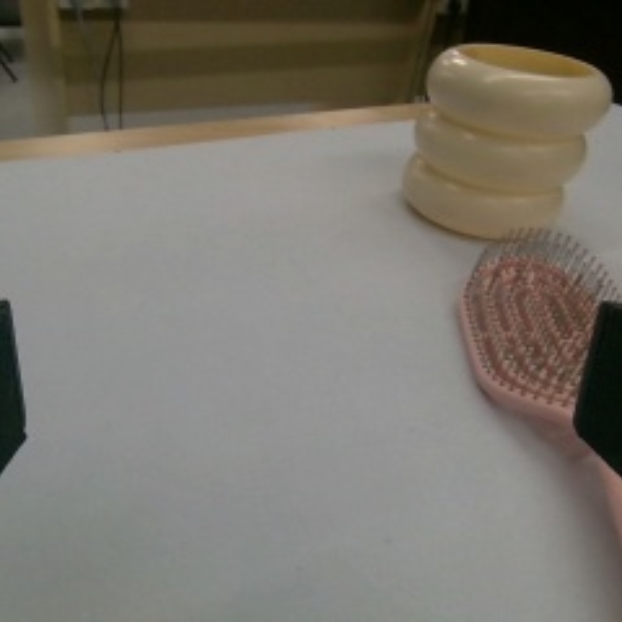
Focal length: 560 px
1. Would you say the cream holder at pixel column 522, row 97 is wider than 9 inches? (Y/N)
N
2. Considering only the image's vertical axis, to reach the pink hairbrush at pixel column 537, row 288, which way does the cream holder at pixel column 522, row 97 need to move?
down
